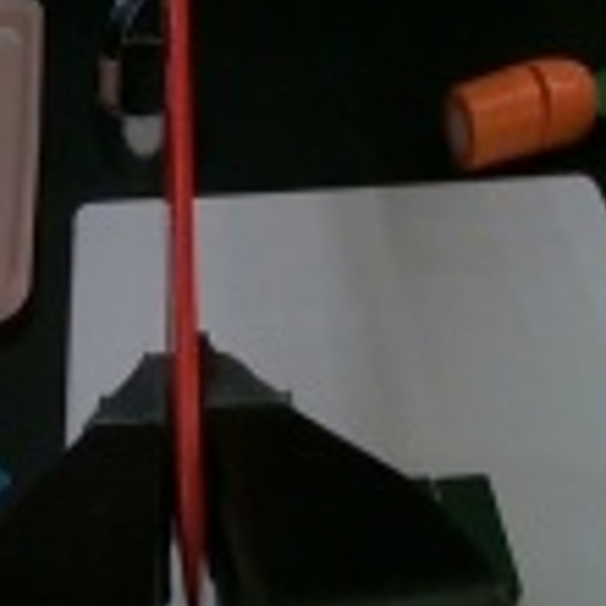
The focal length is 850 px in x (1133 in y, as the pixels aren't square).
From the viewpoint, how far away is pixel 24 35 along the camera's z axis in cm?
54.3

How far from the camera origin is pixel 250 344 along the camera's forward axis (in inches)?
16.36

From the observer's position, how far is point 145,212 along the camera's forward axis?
1.507 ft

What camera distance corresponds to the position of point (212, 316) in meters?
0.425

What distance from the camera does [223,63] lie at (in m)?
0.553

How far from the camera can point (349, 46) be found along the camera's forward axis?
0.565 meters

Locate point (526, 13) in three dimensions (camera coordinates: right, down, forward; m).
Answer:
(0.147, -0.146, 0.594)

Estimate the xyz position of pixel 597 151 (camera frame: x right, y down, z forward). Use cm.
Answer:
(16.7, -6.6, 51.9)

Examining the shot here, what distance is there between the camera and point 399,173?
0.496 metres

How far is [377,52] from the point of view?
0.560m

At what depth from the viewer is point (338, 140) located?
0.509 metres

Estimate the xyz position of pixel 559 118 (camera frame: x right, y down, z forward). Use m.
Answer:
(0.139, -0.077, 0.496)
